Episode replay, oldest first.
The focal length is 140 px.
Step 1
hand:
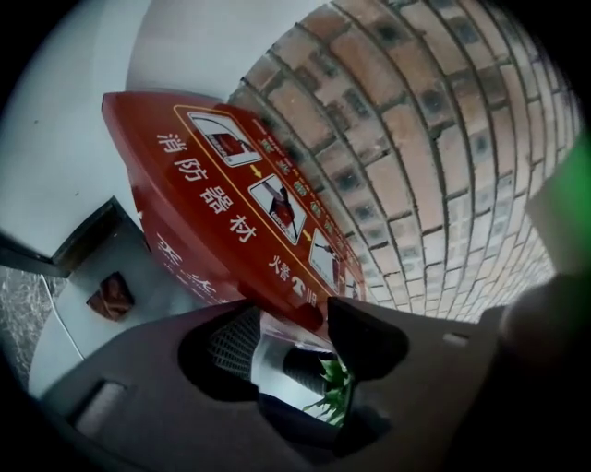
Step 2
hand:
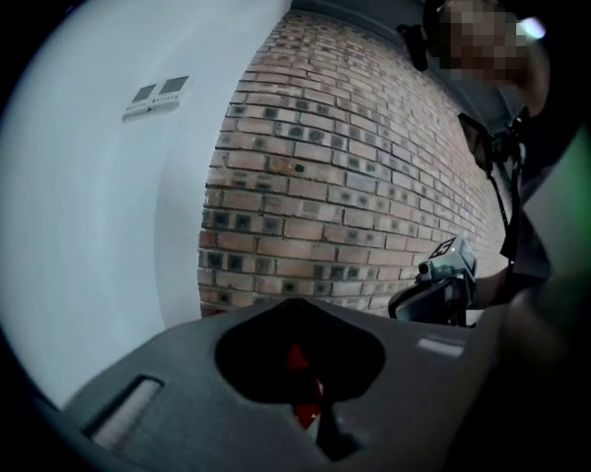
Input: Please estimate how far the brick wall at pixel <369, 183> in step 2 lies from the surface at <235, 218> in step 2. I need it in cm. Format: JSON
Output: {"result_cm": 44.3}
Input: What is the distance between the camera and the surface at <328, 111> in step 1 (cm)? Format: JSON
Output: {"result_cm": 16.2}
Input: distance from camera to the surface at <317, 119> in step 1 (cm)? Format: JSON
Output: {"result_cm": 17.5}
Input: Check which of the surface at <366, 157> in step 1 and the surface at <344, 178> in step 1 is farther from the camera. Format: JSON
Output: {"result": "surface at <344, 178> in step 1"}
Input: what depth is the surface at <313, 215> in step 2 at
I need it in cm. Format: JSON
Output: {"result_cm": 40.6}
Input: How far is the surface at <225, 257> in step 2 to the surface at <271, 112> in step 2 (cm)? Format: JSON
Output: {"result_cm": 48.4}
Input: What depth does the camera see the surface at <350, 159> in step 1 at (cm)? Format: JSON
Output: {"result_cm": 20.0}
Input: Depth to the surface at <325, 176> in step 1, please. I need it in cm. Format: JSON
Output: {"result_cm": 23.4}
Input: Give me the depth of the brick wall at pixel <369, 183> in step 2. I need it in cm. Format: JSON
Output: {"result_cm": 42.6}
